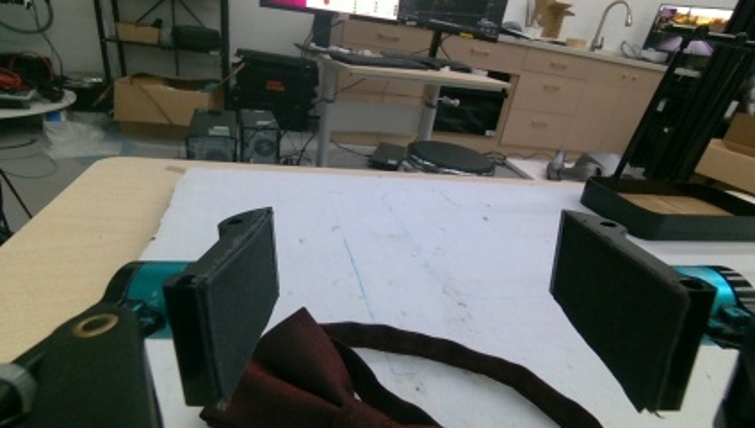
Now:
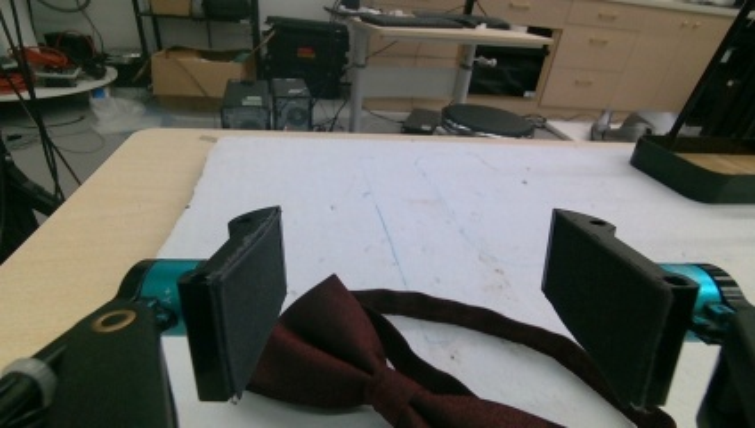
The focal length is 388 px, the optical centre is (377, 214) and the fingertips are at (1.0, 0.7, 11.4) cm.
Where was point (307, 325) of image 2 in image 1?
[276, 358]
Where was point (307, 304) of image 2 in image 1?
[276, 337]
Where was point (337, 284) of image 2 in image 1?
[306, 317]
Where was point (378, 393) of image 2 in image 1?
[346, 424]
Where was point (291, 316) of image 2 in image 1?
[260, 350]
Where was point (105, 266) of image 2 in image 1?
[61, 300]
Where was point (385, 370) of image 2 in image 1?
[353, 401]
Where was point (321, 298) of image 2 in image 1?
[290, 331]
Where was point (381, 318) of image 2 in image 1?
[349, 350]
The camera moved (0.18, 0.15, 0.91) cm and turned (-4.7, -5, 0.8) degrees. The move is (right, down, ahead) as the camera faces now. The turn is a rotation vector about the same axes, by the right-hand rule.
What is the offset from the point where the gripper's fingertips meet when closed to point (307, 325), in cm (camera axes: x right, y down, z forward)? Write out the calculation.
In image 1: (276, 358)
Lens distortion: small
Without the rotation = (276, 358) rotated by (4.7, 5, -0.8) degrees = (315, 322)
Shift in x = 315 - 307 = 8 px, too small to triangulate
Depth ≈ 15.2 cm
Right of the camera = (x - centre x) × depth / focal length = (307 - 377) × 15.2 / 388 = -2.7 cm
Down from the camera = (y - centre y) × depth / focal length = (325 - 214) × 15.2 / 388 = 4.3 cm
Offset = (right, down, depth) - fingertips = (-2.7, 4.3, 15.2) - (1.0, 0.7, 11.4) = (-3.7, 3.6, 3.8) cm
Is that point where the fingertips would close? no
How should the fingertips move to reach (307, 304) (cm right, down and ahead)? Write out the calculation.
In image 1: (276, 337)
Lens distortion: small
Without the rotation = (276, 337) rotated by (4.7, 5, -0.8) degrees = (315, 302)
Shift in x = 315 - 307 = 8 px, too small to triangulate
Depth ≈ 15.5 cm
Right of the camera = (x - centre x) × depth / focal length = (307 - 377) × 15.5 / 388 = -2.8 cm
Down from the camera = (y - centre y) × depth / focal length = (304 - 214) × 15.5 / 388 = 3.6 cm
Offset = (right, down, depth) - fingertips = (-2.8, 3.6, 15.5) - (1.0, 0.7, 11.4) = (-3.8, 2.9, 4.1) cm
Is that point where the fingertips would close? no
